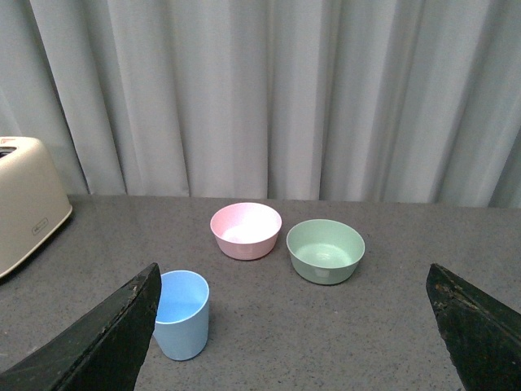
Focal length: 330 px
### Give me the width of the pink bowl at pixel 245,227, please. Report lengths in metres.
0.114

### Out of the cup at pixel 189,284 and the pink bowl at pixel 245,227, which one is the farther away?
pink bowl

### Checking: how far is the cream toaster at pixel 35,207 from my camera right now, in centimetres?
54.1

